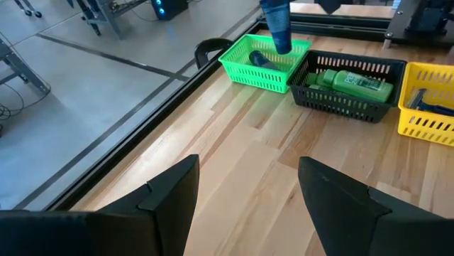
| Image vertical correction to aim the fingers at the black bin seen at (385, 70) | up |
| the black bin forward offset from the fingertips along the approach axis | 29 cm |
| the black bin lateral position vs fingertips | right 25 cm |
